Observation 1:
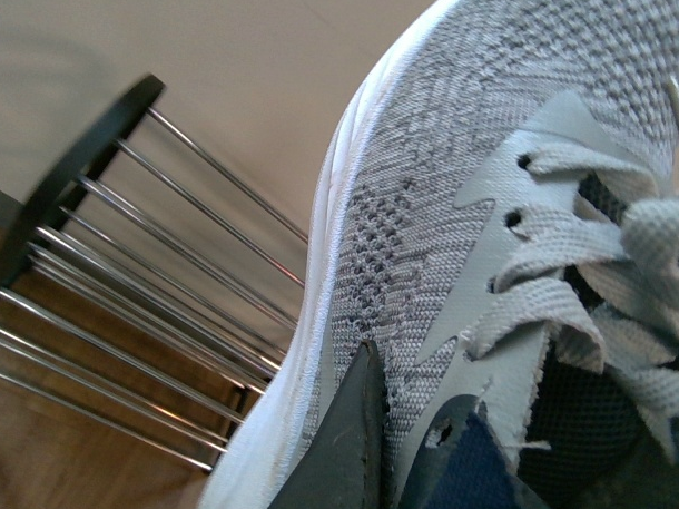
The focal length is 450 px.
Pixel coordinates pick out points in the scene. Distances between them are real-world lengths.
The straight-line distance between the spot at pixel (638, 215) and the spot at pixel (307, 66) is 41.3 cm.
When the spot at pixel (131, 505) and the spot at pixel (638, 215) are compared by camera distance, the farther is the spot at pixel (131, 505).
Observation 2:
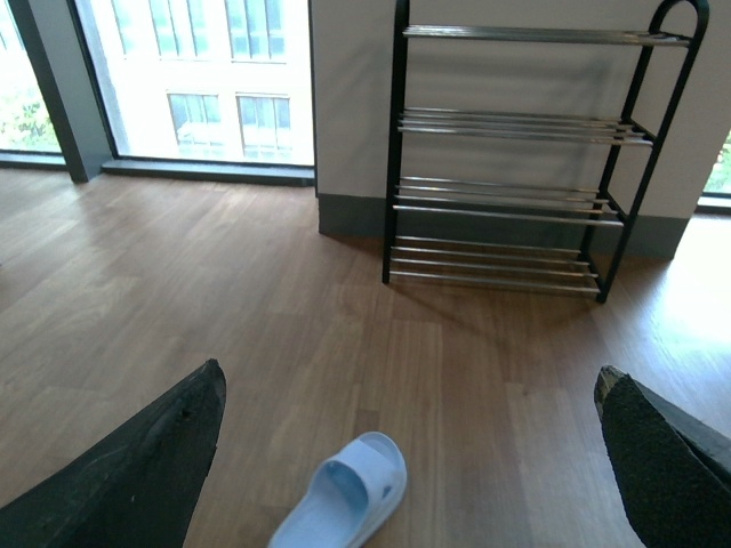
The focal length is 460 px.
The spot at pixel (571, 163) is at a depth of 109.9 cm.
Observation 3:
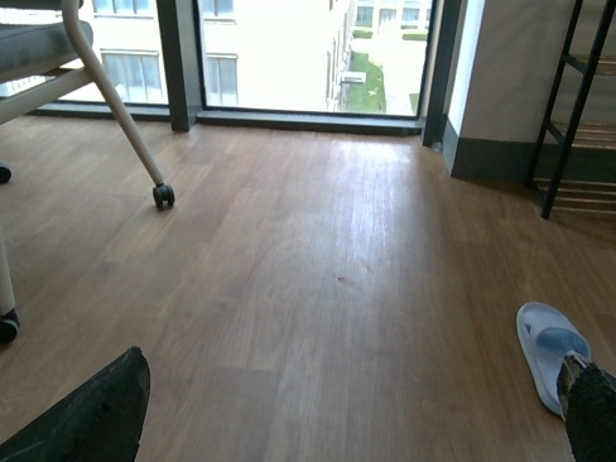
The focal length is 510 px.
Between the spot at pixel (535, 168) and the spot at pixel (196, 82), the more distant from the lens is the spot at pixel (196, 82).
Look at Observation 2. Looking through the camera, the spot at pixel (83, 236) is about 129.9 cm away.
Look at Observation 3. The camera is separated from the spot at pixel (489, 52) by 118.3 cm.
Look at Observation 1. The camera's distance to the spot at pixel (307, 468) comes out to 6.2 cm.
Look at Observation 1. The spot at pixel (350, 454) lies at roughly 6.4 cm from the camera.
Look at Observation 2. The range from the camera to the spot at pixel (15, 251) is 121.8 cm.
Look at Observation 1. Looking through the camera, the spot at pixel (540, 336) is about 6.8 cm away.
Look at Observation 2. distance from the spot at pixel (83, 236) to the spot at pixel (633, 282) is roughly 145.1 cm
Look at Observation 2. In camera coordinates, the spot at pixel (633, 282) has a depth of 103.5 cm.
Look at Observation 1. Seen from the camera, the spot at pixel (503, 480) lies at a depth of 6.0 cm.
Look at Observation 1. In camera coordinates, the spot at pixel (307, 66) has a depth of 43.7 cm.
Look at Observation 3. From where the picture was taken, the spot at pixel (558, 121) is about 123.1 cm away.
